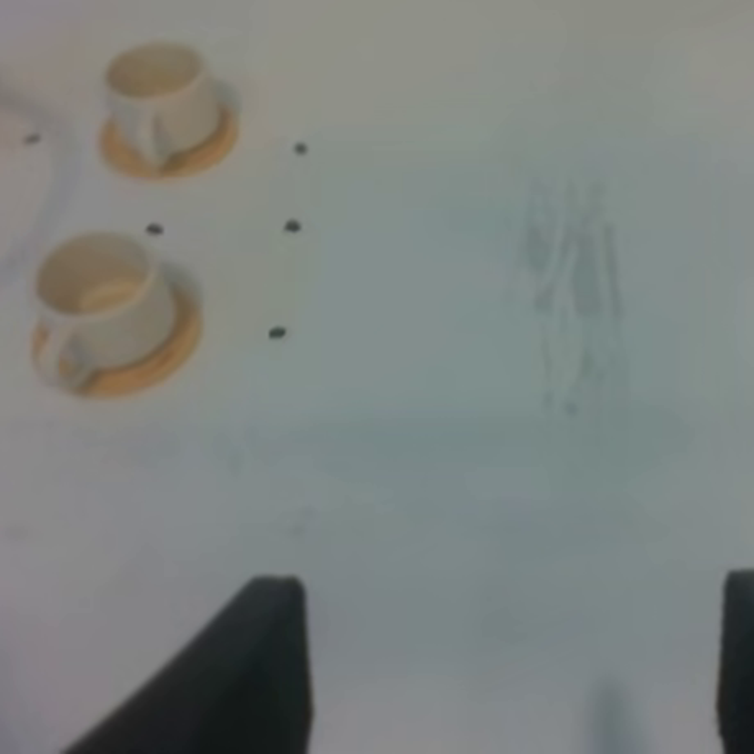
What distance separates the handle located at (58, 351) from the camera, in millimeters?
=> 416 mm
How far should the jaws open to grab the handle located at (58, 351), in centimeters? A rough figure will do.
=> 2 cm
